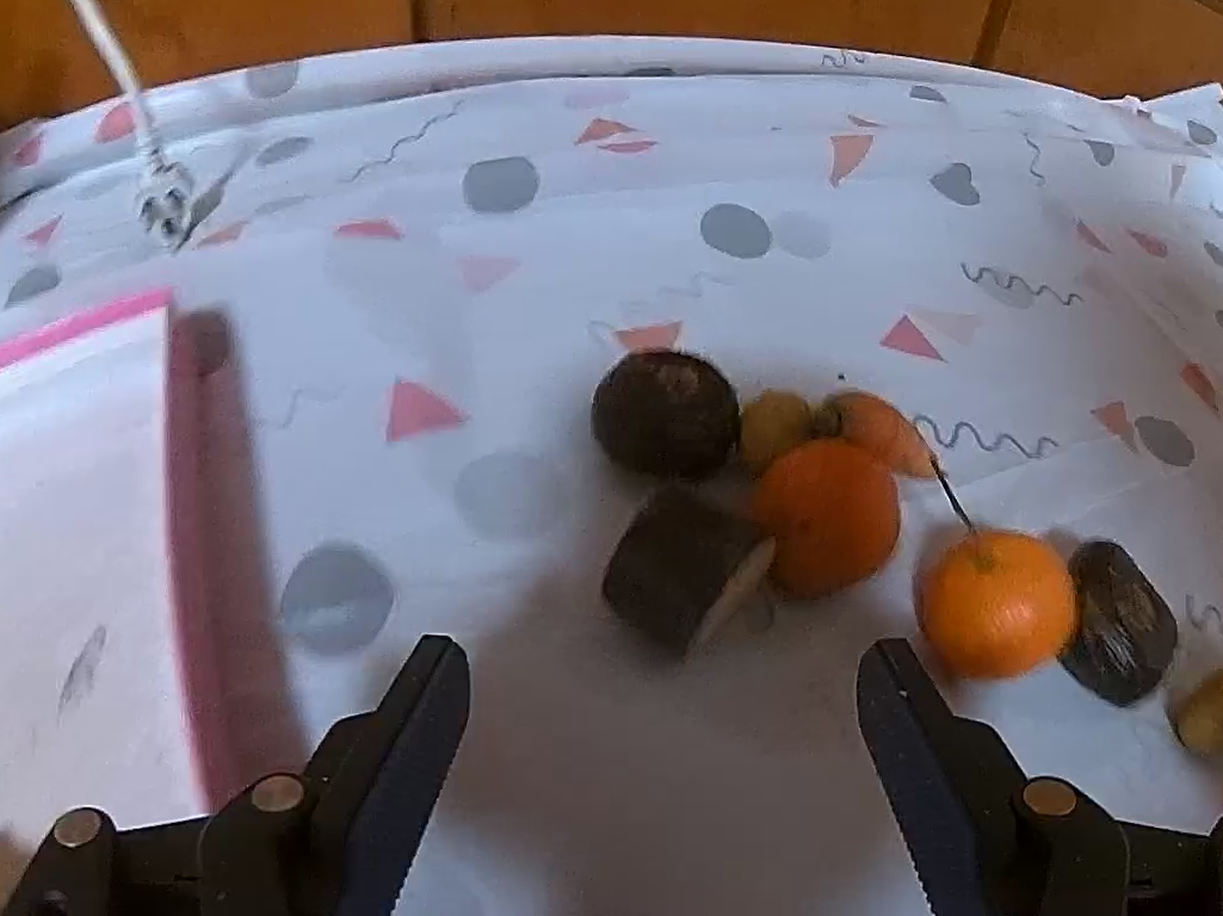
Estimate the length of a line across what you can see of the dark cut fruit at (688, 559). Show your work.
Real span ≈ 3.6 cm
Edge pixels: (624, 625), (734, 514)
Span in pixels = √((734 - 624)² + (625 - 514)²) = 156 px
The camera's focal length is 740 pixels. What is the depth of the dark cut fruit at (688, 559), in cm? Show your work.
Depth = focal length × real span / span in pixels = 740 × 3.6 / 156 = 17.1 cm
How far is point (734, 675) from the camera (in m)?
0.173
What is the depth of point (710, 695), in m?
0.169
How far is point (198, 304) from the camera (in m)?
0.225
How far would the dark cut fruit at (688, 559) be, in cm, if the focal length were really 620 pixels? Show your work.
Depth = focal length × real span / span in pixels = 620 × 3.6 / 156 = 14.3 cm
